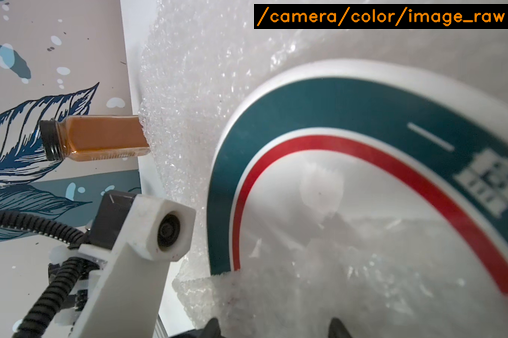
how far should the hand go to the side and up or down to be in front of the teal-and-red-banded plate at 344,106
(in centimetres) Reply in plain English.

The end effector points straight at the teal-and-red-banded plate at 344,106 after shifting 2cm right and 7cm up.

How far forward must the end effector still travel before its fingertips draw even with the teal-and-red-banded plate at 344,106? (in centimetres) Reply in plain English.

The teal-and-red-banded plate at 344,106 lies ahead of the gripper tips, along the gripper axis, by 2cm.

